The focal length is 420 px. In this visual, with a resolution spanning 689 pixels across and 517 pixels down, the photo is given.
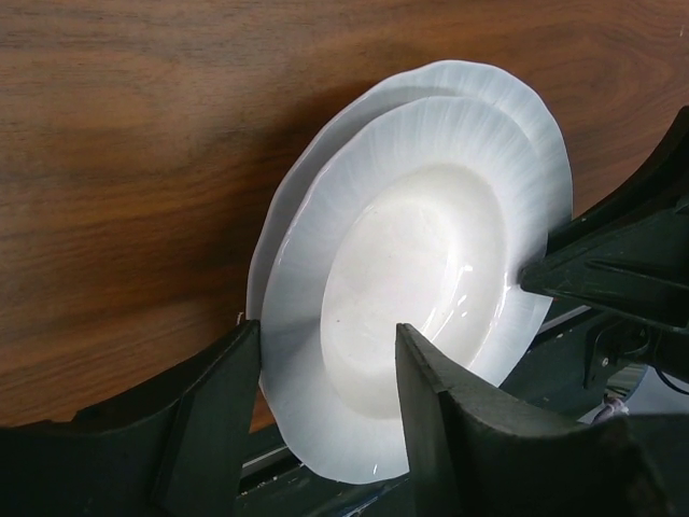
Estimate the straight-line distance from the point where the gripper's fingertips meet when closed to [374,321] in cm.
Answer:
7.2

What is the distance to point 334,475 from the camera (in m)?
0.185

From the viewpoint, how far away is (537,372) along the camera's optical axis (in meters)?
0.372

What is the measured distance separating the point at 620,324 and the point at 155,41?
452mm

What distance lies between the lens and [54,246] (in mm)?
157

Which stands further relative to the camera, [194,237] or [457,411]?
[194,237]

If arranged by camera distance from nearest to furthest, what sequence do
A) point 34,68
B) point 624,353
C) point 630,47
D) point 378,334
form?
point 34,68 < point 378,334 < point 630,47 < point 624,353

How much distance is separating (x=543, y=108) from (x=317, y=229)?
14.0 cm

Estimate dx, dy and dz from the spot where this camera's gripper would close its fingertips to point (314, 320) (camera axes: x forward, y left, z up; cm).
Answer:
(1.3, 0.6, 0.2)

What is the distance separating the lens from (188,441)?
0.256 ft

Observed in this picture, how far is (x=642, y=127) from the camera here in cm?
34.4

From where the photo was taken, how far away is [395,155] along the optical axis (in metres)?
0.159

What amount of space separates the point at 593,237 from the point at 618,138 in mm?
170

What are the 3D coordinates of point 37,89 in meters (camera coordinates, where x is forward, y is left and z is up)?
(0.141, 0.107, 0.058)

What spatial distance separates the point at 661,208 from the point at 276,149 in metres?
0.181

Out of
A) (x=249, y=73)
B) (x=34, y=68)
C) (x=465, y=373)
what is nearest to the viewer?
(x=465, y=373)

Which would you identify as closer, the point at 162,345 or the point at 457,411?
the point at 457,411

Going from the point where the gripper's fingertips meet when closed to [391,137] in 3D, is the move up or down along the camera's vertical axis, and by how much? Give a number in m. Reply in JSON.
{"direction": "up", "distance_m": 0.070}

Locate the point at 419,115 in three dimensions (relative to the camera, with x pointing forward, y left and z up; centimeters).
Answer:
(15.9, -2.6, 5.5)

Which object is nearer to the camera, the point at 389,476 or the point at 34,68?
the point at 34,68

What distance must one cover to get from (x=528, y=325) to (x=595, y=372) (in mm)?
224

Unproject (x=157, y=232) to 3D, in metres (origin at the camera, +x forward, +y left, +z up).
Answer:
(0.175, 0.081, 0.013)

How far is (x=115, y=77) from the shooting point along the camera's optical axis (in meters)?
0.151

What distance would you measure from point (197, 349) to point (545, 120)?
0.208m

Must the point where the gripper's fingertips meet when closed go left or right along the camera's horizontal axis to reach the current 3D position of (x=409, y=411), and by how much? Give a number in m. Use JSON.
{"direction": "right", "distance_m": 0.024}

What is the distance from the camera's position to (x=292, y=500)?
263mm

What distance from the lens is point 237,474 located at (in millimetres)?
113
